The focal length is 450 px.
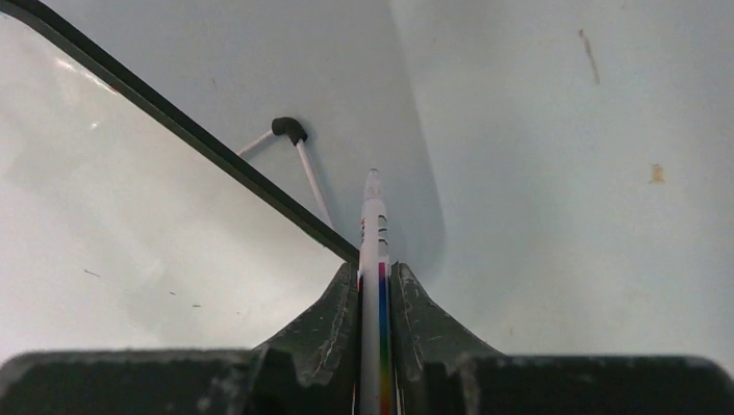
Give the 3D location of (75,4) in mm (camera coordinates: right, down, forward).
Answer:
(-256, -178, 402)

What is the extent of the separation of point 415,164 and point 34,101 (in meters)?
0.161

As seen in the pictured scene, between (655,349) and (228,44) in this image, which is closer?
(655,349)

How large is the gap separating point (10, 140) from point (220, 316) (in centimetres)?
11.2

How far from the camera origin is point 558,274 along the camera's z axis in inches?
8.00

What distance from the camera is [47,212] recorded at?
17.6 cm

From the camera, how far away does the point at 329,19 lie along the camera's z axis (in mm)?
259

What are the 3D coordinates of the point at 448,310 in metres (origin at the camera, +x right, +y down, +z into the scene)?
(0.043, 0.054, 0.233)

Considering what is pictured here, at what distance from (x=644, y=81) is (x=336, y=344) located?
6.83 inches

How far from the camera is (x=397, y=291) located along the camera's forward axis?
11.3cm

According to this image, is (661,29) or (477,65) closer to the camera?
(661,29)

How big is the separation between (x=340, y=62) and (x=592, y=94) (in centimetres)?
13.4

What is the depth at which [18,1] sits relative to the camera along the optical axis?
118mm

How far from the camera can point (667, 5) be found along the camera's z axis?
0.175m

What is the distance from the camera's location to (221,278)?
0.646ft

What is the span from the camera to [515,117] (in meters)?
0.208

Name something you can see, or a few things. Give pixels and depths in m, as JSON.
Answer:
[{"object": "white marker", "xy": [375, 240], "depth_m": 0.146}]

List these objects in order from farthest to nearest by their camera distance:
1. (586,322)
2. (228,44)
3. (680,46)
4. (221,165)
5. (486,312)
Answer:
(228,44), (486,312), (586,322), (680,46), (221,165)
